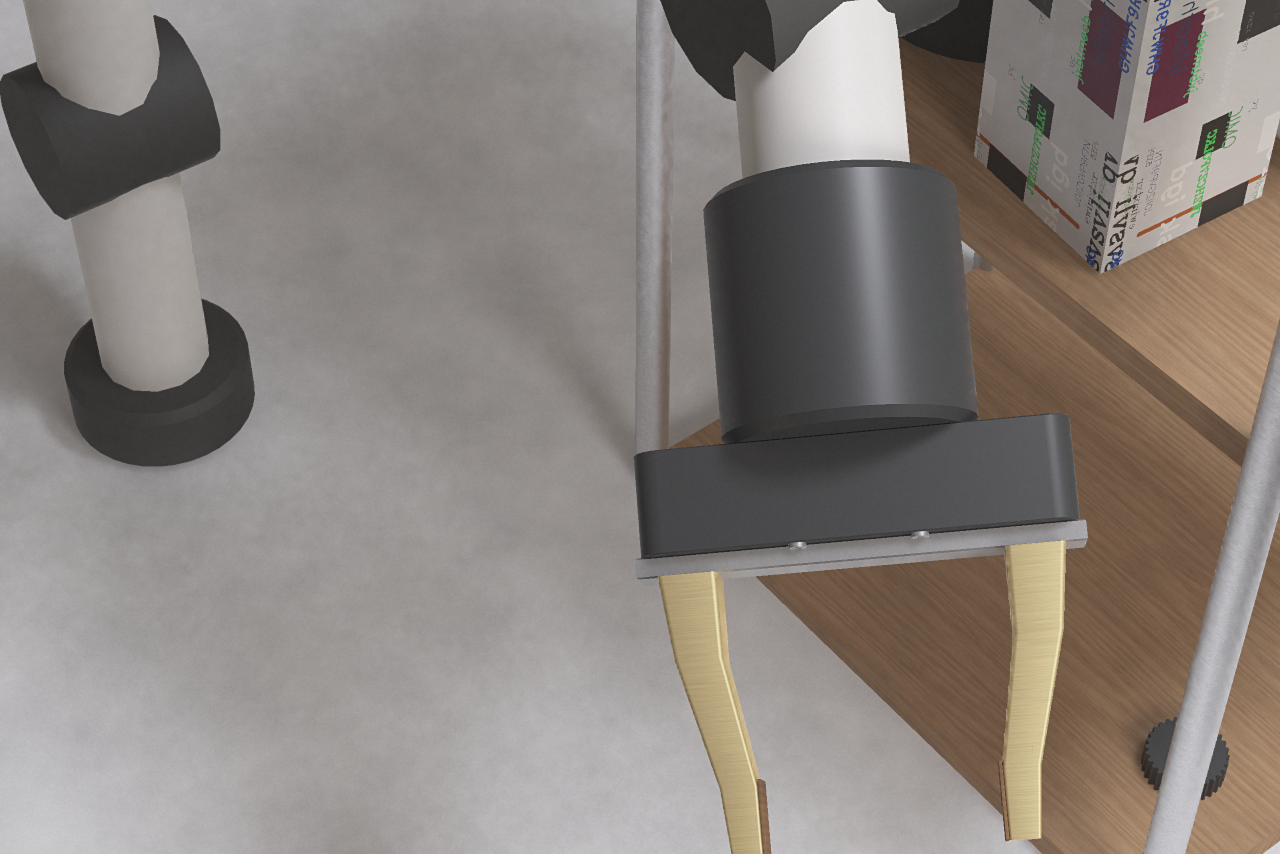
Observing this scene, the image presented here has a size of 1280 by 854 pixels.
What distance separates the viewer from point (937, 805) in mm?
1093

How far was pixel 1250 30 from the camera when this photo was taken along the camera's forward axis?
2.762 feet

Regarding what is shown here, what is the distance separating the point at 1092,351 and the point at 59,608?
48.2 cm

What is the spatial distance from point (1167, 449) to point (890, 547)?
49.0cm

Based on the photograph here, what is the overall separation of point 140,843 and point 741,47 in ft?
1.559

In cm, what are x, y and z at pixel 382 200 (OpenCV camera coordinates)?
(-12.8, -11.2, 133.2)

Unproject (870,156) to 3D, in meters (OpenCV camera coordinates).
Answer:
(0.065, -0.076, 0.753)

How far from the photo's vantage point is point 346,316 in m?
1.278

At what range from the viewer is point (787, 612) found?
45.65 inches

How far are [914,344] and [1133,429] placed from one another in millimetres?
504

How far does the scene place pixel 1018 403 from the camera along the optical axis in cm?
122.4

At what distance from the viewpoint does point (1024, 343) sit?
1.249 metres

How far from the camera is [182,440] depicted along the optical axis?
47.25 inches

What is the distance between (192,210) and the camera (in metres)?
1.327

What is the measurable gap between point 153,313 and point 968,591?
1.218 ft

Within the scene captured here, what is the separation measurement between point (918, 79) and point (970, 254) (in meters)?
0.362

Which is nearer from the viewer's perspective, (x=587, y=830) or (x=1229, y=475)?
(x=587, y=830)

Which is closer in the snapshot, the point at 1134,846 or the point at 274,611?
the point at 1134,846

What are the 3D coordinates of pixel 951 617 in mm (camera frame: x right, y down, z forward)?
(132, 81, 1141)

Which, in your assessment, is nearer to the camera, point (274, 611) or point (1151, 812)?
point (1151, 812)

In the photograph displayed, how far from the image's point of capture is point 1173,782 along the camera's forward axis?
3.137 feet
